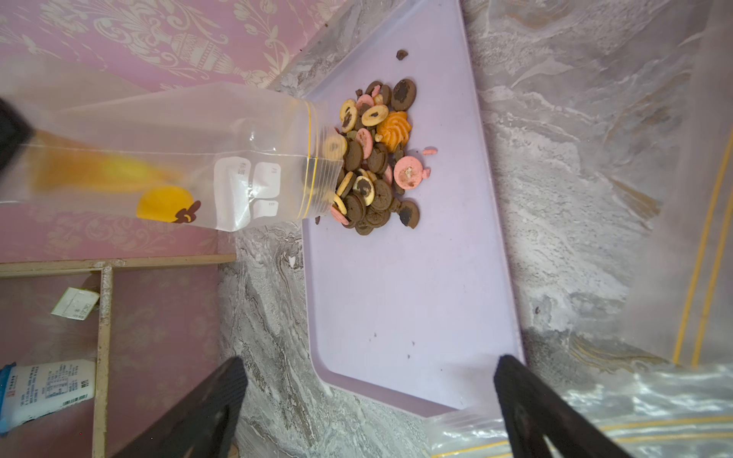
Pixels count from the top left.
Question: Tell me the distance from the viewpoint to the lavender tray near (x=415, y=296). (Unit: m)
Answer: 0.256

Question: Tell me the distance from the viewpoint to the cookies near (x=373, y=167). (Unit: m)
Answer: 0.274

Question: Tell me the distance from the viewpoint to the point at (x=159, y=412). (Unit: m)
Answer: 0.613

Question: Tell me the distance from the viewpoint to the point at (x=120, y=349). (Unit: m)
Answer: 0.580

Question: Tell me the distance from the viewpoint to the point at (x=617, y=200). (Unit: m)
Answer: 0.161

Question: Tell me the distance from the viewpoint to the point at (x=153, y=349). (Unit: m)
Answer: 0.619

